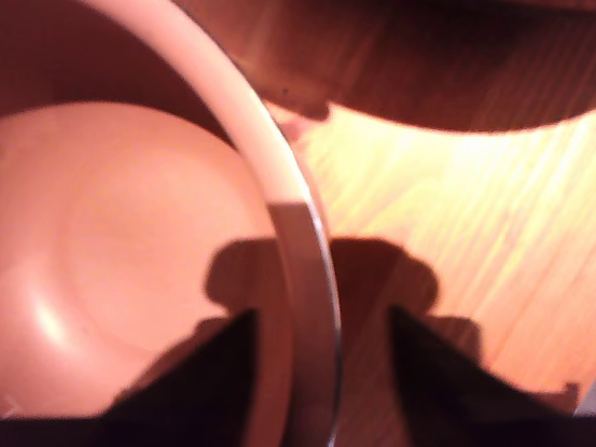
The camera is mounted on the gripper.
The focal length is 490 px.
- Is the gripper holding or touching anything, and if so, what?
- It seems to be at the rim of a bowl-like container
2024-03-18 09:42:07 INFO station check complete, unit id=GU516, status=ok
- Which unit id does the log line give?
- GU516
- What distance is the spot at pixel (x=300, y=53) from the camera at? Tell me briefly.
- Somewhere near 0.205 metres.
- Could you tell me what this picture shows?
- A close-up of a round, pinkish bowl-like container on a wood-grained surface, with dark blurry gripper fingers at the bottom and their shadows cast nearby.
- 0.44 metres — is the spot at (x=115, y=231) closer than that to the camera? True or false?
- true
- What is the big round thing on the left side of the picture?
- It is a smooth, pinkish bowl-like container with a curved rim.
